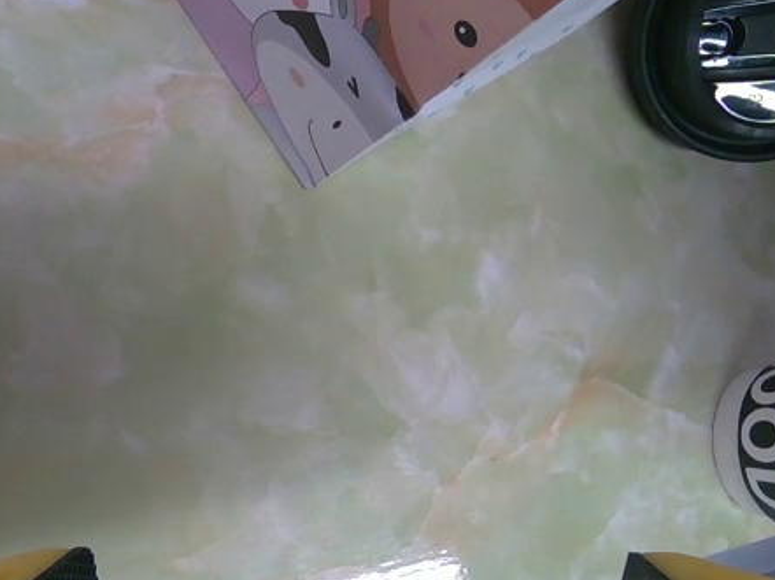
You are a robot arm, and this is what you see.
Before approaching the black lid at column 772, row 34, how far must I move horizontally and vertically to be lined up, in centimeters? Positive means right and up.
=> (13.7, 4.7)
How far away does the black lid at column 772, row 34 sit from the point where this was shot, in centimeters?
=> 22.9
